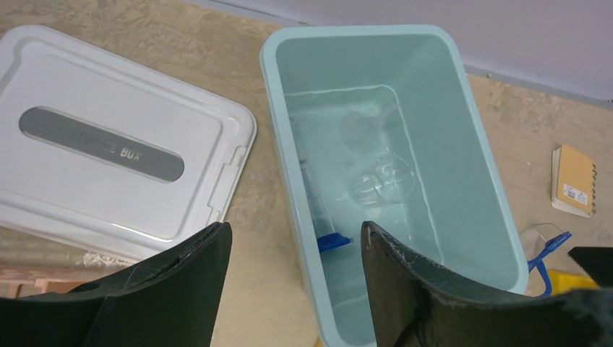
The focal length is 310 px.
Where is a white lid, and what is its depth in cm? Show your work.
Pixel: (126, 144)
Edges: (68, 243), (136, 64)
Apparent size = √((136 - 68)² + (243 - 64)²) = 191 px
Actual size ≈ 21.2 cm
Depth = focal length · actual size / apparent size = 310 · 21.2 / 191 = 34.4 cm
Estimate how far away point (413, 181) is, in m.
0.413
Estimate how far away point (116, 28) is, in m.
0.384
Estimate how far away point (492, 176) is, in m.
0.307
